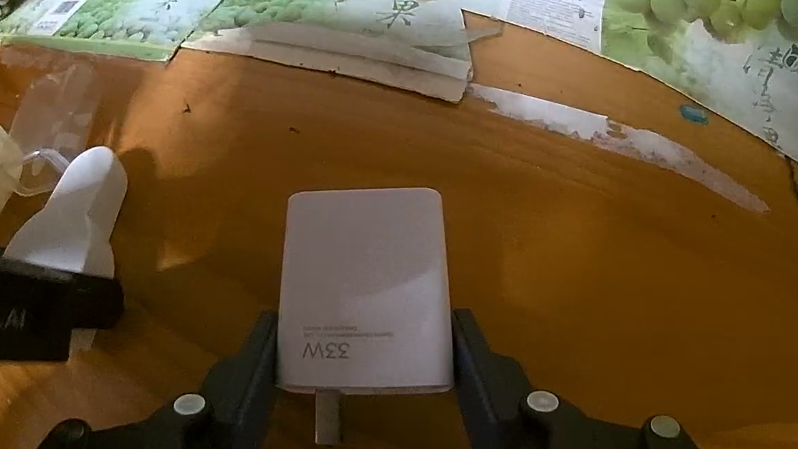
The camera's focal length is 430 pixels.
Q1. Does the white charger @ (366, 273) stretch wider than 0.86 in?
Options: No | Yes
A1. Yes

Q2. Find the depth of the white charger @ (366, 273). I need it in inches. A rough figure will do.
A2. 4 in.

